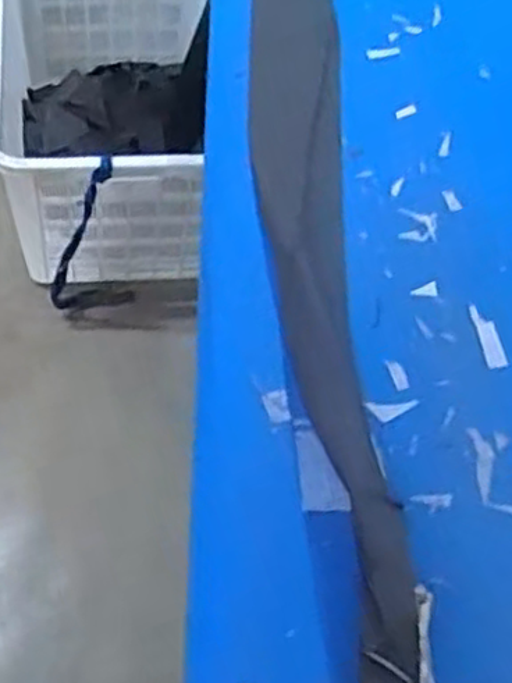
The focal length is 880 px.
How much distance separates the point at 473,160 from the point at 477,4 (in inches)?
9.03

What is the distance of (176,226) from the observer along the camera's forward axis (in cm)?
156.0

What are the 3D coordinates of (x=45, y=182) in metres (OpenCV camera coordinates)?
(-0.334, -0.250, 1.381)

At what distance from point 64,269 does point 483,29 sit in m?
0.901

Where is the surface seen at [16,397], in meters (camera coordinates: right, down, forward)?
(-0.436, 0.101, 1.560)

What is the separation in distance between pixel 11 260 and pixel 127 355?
314mm

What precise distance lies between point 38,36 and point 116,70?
0.182 m

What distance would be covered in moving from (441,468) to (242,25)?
0.523 meters

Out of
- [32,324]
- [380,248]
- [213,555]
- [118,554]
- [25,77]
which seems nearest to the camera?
[213,555]

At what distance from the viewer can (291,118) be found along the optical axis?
856 mm

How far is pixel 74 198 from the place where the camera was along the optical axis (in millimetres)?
1453

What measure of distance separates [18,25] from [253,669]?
64.72 inches

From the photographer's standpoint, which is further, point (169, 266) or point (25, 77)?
point (25, 77)

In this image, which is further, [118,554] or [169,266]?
[169,266]

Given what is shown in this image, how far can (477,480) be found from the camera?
65.6 cm

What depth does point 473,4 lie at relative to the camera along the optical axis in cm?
97.8

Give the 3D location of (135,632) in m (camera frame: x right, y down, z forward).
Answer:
(-0.179, 0.434, 1.280)

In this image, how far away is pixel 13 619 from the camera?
1.294 m

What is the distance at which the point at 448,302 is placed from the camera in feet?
2.468

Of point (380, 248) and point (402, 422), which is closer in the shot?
point (402, 422)

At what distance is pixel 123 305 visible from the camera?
5.487 feet

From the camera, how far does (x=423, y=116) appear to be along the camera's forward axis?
0.870m

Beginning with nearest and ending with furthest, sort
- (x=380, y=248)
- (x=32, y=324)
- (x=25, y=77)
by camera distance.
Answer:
(x=380, y=248), (x=32, y=324), (x=25, y=77)
